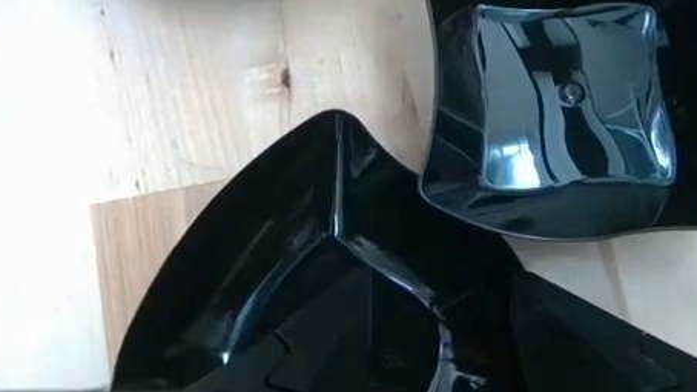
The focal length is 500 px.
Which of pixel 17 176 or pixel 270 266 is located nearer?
pixel 270 266

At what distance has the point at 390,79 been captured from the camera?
141 millimetres

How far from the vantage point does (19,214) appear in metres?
0.146

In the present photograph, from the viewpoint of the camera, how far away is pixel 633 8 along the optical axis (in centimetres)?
12.7

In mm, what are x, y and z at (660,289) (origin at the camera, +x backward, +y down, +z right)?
(-125, 25, 83)

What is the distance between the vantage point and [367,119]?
5.52 inches

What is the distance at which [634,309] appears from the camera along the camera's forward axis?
0.124m

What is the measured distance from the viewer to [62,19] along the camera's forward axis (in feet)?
0.507

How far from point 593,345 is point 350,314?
0.123 ft

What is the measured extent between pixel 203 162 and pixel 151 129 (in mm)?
18

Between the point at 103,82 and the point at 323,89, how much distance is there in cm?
6.4

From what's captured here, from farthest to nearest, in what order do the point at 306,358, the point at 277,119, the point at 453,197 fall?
the point at 277,119 > the point at 453,197 > the point at 306,358

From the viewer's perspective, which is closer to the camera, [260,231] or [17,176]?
[260,231]

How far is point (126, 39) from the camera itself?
0.497 feet

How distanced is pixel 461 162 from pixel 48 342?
119mm

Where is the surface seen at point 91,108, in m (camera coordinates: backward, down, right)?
(-0.149, -0.025, -0.073)

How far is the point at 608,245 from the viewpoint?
12.8 centimetres

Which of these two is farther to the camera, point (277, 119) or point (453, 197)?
point (277, 119)

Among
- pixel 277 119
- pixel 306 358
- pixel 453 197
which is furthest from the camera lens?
pixel 277 119

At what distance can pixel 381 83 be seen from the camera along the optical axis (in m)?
0.142

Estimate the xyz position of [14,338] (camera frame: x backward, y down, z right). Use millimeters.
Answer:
(-140, 38, -89)

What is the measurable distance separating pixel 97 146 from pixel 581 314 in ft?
0.435

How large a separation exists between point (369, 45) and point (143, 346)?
0.099 metres
